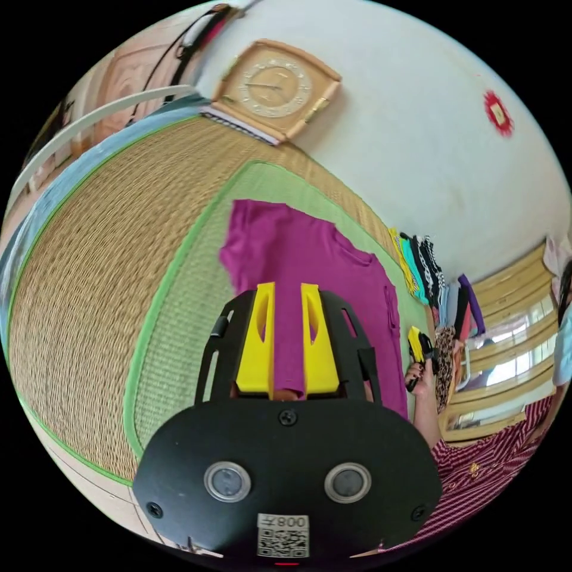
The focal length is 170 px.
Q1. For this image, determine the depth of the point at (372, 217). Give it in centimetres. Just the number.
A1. 78.3

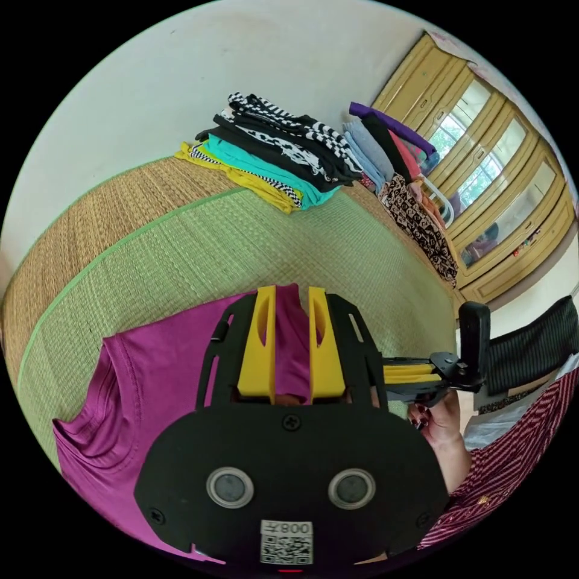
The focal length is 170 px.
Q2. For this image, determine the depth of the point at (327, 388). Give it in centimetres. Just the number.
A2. 6.3

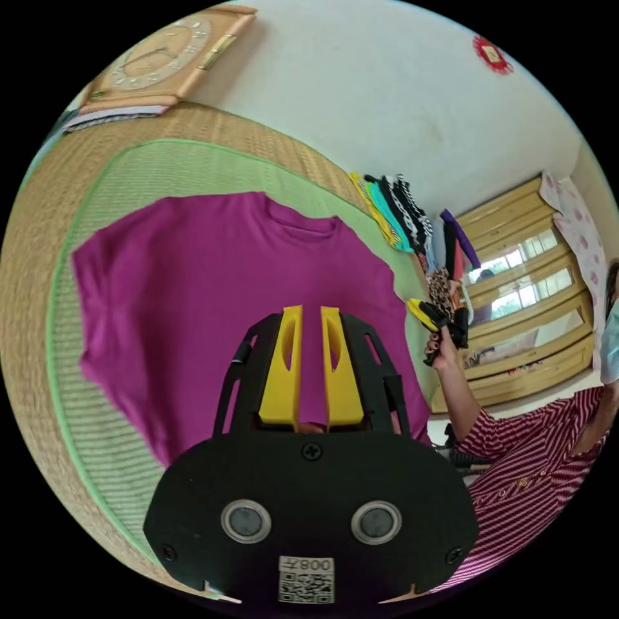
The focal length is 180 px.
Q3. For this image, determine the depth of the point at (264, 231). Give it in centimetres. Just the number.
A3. 27.0

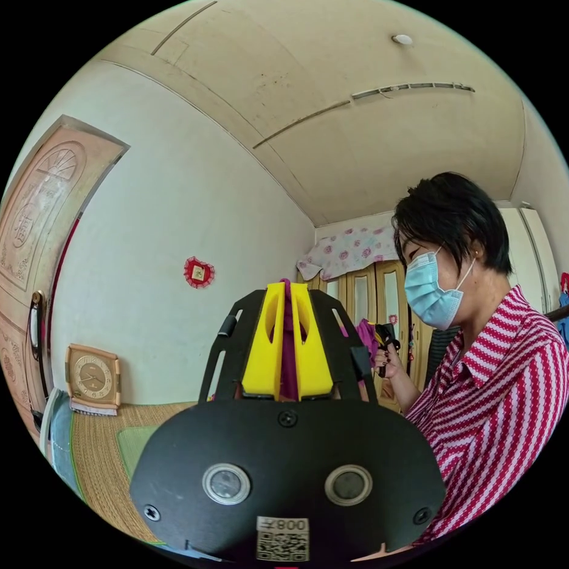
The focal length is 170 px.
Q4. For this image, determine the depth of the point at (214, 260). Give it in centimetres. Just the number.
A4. 169.5

